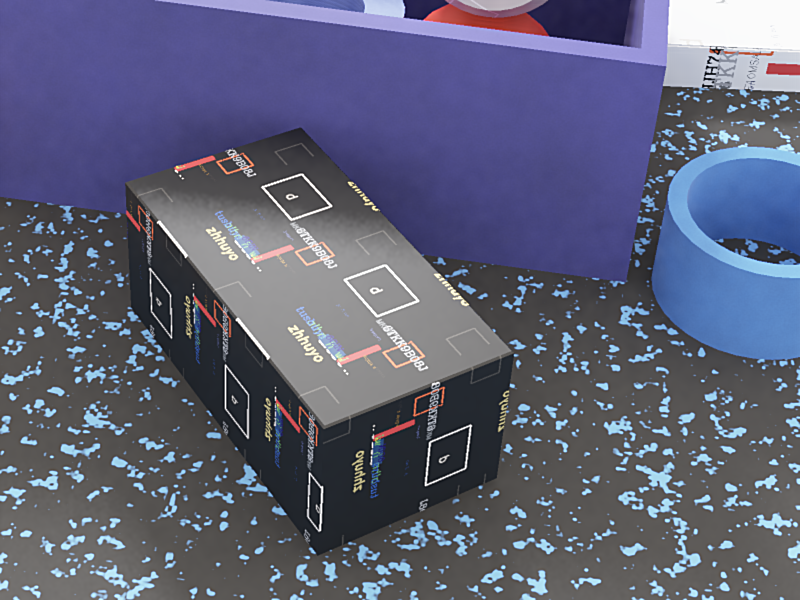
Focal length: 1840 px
By my estimate, the box seen at (x=316, y=336) is 70.3 cm from the camera.
Measured from the camera, the surface at (x=605, y=291) is 84.3 cm away.
The picture puts the surface at (x=466, y=193) at a depth of 82.8 cm.
The surface at (x=379, y=134) appears at a camera distance of 81.3 cm.
The scene depth at the surface at (x=363, y=197) is 76.9 cm.
